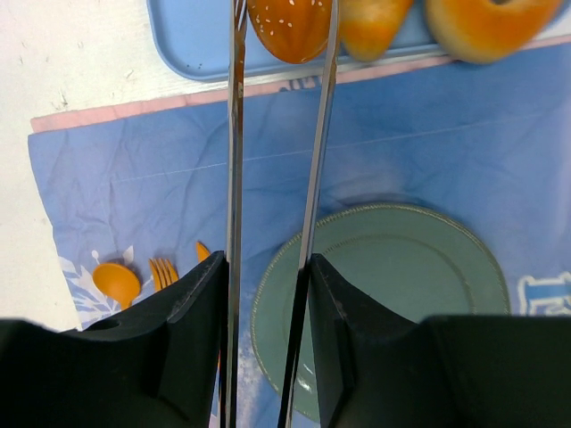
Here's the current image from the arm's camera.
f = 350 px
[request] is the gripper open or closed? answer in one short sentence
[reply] the gripper is open, with a gap between its fingers.
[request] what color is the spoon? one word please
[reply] orange
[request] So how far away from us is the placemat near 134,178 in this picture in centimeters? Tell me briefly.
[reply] Depth: 29.1 cm.
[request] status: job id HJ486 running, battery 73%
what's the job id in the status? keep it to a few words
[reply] job id HJ486
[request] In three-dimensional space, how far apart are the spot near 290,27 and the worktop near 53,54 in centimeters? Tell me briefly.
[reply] 20.4 cm
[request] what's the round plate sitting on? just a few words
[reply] the blue cloth
